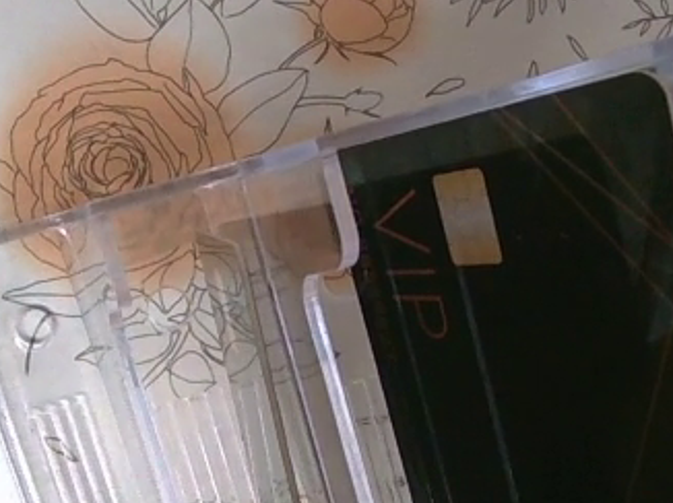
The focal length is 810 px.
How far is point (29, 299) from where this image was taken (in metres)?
0.147

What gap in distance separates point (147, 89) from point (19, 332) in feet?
0.168

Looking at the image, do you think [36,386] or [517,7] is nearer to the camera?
[36,386]

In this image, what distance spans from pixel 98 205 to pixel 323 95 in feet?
0.158

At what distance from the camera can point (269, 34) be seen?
156mm

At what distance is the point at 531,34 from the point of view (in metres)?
0.170

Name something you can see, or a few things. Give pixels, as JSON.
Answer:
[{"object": "clear tray", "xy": [95, 396]}, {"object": "credit cards", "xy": [560, 396]}]

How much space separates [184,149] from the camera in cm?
15.3

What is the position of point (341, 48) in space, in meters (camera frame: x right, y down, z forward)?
(0.001, -0.040, 0.160)

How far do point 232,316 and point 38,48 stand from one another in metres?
0.061

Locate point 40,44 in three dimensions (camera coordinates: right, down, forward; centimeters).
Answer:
(-5.3, -3.7, 14.6)

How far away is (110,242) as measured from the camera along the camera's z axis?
15.0 cm

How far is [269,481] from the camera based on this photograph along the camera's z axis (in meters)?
0.160

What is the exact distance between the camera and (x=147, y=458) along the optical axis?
154 mm

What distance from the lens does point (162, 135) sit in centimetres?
15.2

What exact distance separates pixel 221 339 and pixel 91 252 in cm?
3.0
